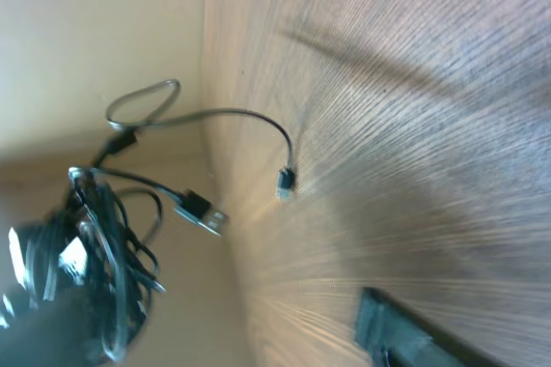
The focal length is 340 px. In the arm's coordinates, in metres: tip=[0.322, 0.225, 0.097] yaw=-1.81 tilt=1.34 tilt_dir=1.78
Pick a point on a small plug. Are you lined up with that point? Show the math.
Small plug: at (286, 178)
Spot straight below the gripper: (541, 221)
Offset right in the image: about -0.164 m
Offset up in the image: about -0.163 m (measured in the arm's xy plane; from this camera angle, the point appears above the landing spot)
Image right, in the arm's axes = (cos(yaw), sin(yaw)) = (cos(-1.81), sin(-1.81)) = (-0.237, -0.972)
Image up, in the arm's axes = (-sin(yaw), cos(yaw)) = (0.972, -0.237)
Move = offset right * image right + offset up * image up = -0.164 * (-0.237, -0.972) + (-0.163) * (0.972, -0.237) = (-0.120, 0.198) m
Goal = tip + move = (0.322, 0.225) + (-0.120, 0.198) = (0.202, 0.423) m
Distance to move = sqrt((-0.120)^2 + 0.198^2) = 0.232 m
Lined up (within 0.02 m)? 0.232 >= 0.02, so no
